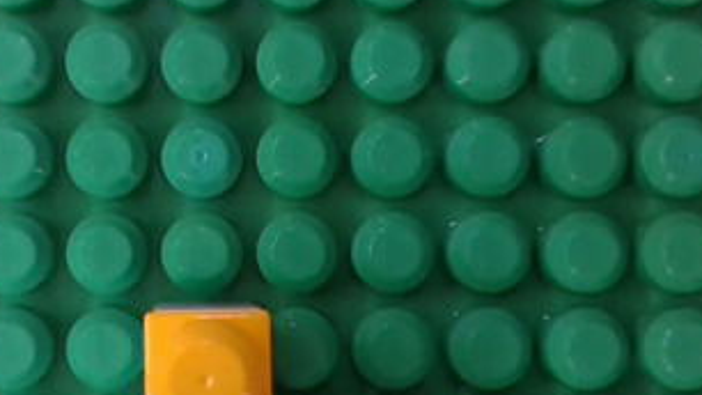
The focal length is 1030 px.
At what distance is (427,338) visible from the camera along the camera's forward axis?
0.343m

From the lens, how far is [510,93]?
352 mm

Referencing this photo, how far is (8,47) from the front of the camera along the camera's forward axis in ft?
1.087

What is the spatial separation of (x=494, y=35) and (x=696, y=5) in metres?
0.070

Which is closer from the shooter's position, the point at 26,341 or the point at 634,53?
the point at 26,341

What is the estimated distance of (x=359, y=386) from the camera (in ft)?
1.131

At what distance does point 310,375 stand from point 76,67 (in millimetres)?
127

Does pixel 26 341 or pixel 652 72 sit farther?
pixel 652 72

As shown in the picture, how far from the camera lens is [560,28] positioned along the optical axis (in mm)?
357

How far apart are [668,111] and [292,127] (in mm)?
127

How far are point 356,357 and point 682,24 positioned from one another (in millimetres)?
154

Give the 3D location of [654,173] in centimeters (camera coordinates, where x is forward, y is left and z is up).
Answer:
(35.6, -9.9, 0.8)

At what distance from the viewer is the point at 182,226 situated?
0.336 m

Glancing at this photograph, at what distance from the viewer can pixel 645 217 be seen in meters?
0.361

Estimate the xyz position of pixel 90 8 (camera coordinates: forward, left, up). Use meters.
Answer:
(0.342, 0.087, 0.063)

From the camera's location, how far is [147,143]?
0.342 metres

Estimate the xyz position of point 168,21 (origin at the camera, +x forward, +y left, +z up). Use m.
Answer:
(0.346, 0.061, 0.059)

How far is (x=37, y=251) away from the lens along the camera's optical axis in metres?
0.329

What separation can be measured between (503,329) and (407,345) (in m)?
0.032

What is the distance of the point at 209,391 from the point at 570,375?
158 mm
